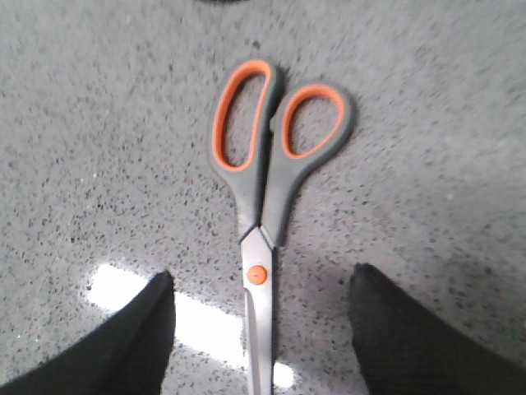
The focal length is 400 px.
the scissors fingertip range: 0.101 metres
